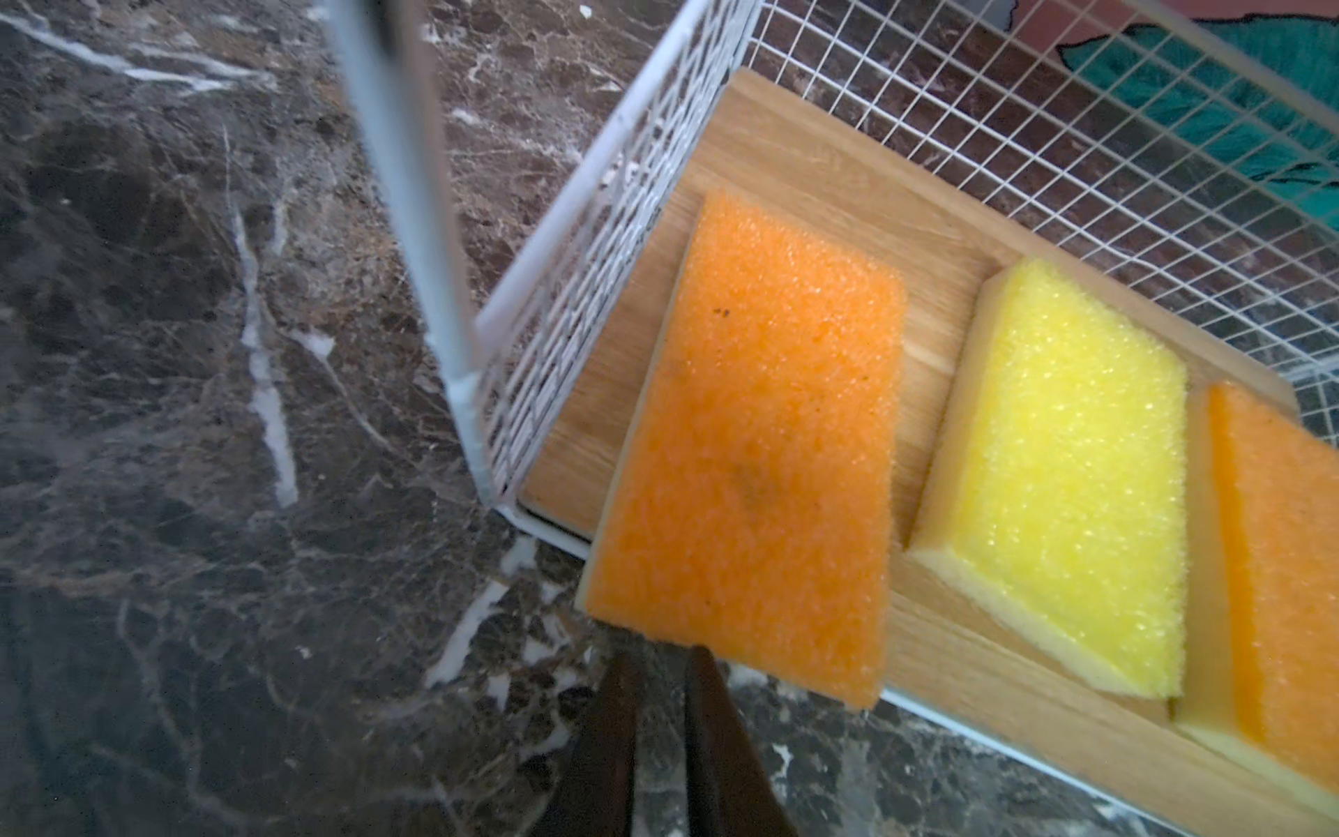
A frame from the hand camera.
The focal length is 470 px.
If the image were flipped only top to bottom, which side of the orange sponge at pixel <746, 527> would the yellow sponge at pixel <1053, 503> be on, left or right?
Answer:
right
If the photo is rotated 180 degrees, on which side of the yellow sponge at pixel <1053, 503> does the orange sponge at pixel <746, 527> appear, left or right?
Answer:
right
